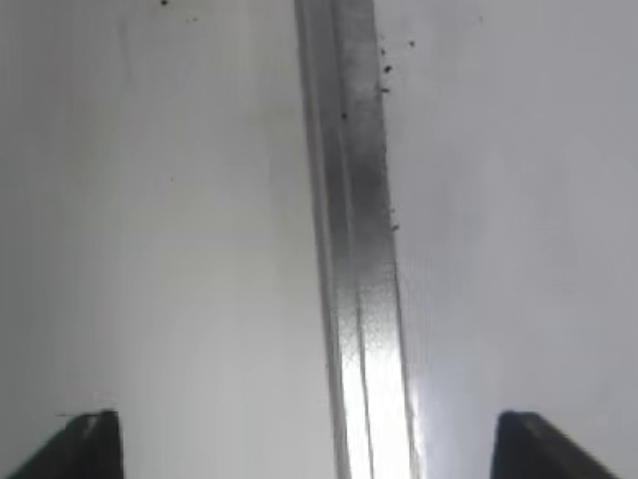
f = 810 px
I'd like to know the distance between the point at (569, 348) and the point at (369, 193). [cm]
6.8
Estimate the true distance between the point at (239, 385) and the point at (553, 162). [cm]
10.4
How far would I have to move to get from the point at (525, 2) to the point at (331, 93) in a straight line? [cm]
5.5
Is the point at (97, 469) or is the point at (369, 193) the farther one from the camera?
point at (369, 193)
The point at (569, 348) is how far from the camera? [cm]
22.2
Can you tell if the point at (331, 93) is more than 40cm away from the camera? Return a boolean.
False
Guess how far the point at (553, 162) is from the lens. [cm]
21.9
